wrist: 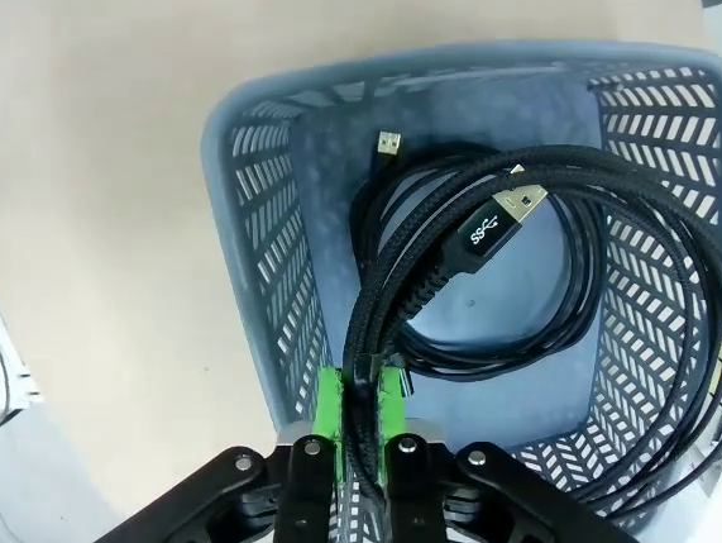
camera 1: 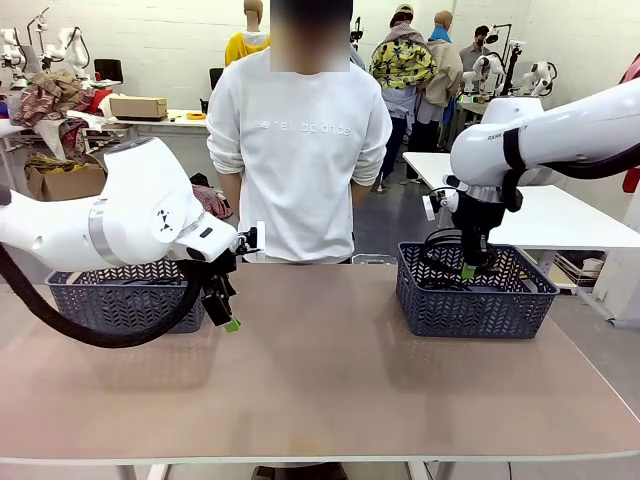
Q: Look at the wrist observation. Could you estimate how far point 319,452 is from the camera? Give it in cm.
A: 10.0
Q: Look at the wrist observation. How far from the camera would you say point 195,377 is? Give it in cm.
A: 32.6
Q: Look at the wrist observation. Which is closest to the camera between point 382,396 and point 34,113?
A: point 382,396
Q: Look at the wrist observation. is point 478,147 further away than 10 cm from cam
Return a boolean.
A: true
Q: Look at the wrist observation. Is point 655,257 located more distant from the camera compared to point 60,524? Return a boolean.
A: false
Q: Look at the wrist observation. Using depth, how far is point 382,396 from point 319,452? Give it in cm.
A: 3.2
